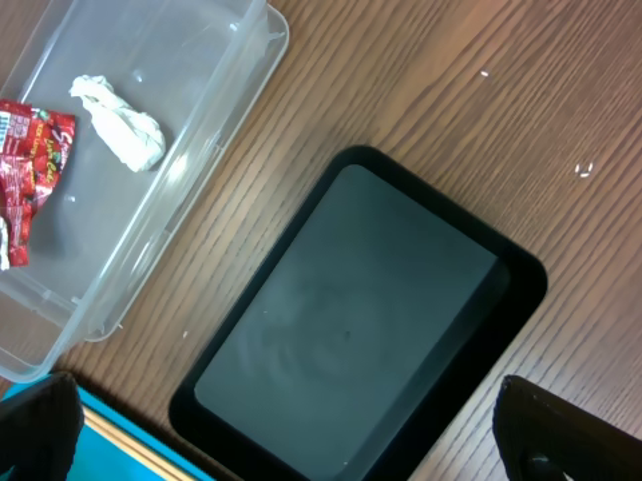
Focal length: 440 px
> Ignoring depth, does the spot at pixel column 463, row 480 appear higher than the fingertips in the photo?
no
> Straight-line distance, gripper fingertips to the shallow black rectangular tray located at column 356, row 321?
27.8 centimeters
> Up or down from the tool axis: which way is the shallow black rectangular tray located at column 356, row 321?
down
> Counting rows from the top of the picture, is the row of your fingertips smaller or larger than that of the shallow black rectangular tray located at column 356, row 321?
larger
